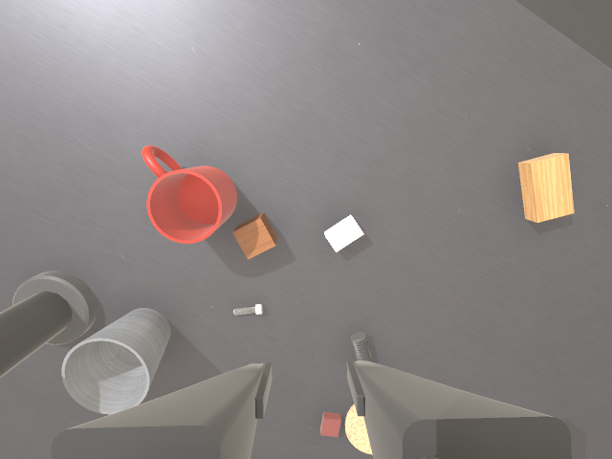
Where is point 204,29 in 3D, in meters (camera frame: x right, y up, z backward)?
(-0.107, 0.210, -0.362)

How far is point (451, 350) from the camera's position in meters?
0.45

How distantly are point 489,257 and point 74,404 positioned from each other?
571 mm

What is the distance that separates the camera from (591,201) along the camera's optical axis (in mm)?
409

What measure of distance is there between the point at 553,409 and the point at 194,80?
621mm

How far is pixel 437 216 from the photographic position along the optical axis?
0.41 meters

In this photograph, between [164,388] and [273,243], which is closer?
[273,243]

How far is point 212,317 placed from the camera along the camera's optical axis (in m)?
0.44

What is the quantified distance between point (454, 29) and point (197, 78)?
10.97 inches

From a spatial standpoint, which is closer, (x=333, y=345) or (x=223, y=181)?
(x=223, y=181)

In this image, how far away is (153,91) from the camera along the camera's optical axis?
0.38 m

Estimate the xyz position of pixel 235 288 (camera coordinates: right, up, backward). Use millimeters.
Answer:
(-87, -73, -428)

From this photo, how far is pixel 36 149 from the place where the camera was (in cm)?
38.7

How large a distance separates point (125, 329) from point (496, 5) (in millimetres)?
516

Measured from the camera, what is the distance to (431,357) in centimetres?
45.3

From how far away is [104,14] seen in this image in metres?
0.36

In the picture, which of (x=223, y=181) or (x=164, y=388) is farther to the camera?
(x=164, y=388)
